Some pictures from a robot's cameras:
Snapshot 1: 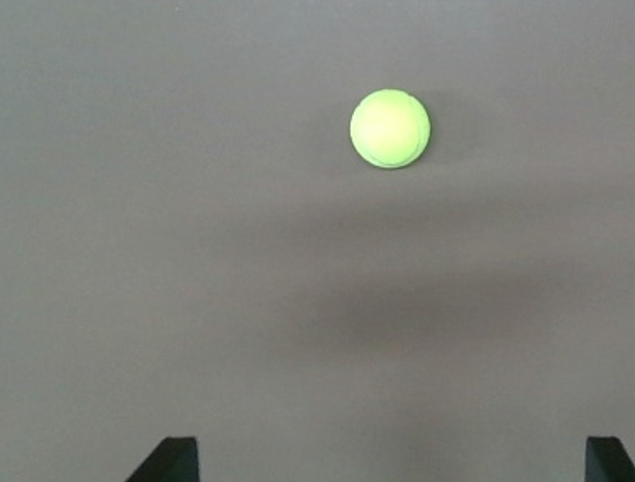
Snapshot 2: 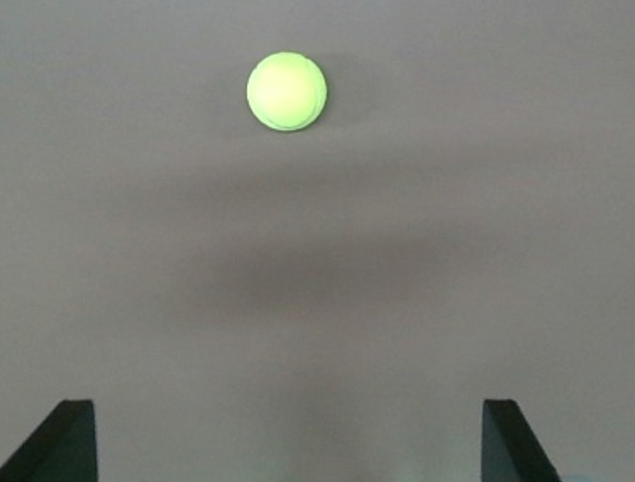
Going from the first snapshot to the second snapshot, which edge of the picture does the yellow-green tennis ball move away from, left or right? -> right
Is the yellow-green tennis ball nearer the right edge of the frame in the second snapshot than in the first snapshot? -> no
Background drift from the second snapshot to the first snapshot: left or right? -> right
